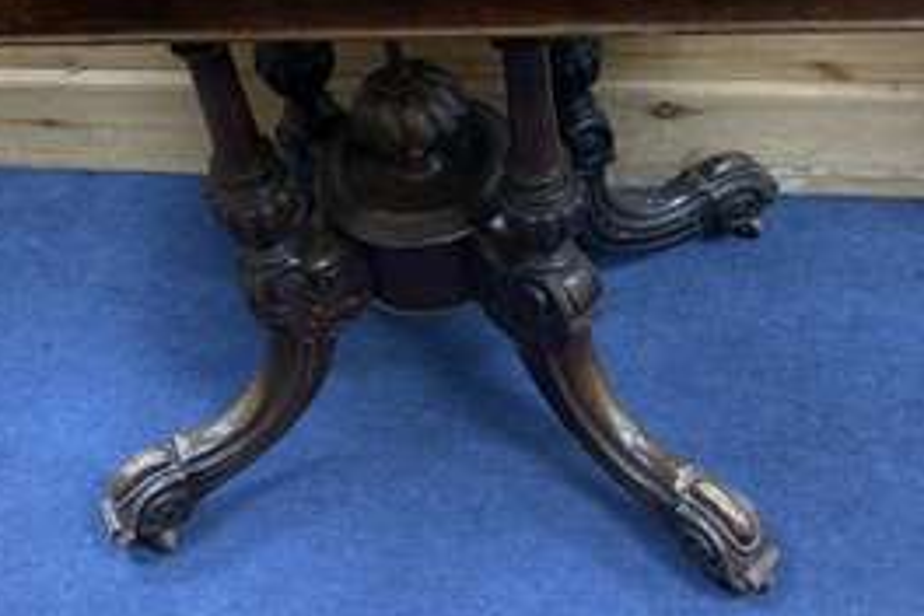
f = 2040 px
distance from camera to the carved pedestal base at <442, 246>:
1.60 m
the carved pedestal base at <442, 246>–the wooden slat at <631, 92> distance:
0.32 m
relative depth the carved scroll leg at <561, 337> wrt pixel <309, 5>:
0.35 m
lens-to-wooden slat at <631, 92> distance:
1.83 m
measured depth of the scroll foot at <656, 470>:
1.58 m
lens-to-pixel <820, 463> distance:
1.65 m
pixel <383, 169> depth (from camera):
1.64 m
